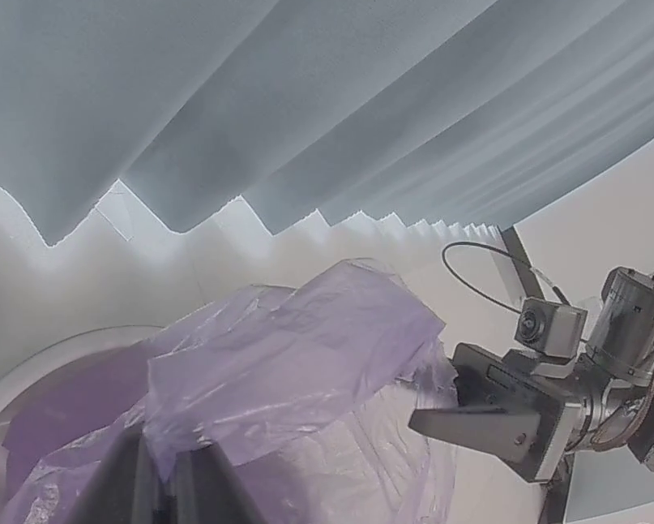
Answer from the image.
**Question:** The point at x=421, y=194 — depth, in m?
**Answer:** 1.050 m or so.

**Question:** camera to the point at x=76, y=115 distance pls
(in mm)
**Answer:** Maybe 270 mm.

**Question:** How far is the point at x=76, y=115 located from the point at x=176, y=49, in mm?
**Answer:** About 107 mm, straight-line.

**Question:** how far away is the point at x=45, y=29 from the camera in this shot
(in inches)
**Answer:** Approximately 8.6 in.

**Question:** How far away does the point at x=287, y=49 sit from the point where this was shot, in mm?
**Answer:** It's roughly 331 mm from the lens.

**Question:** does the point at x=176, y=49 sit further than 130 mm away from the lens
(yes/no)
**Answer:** yes

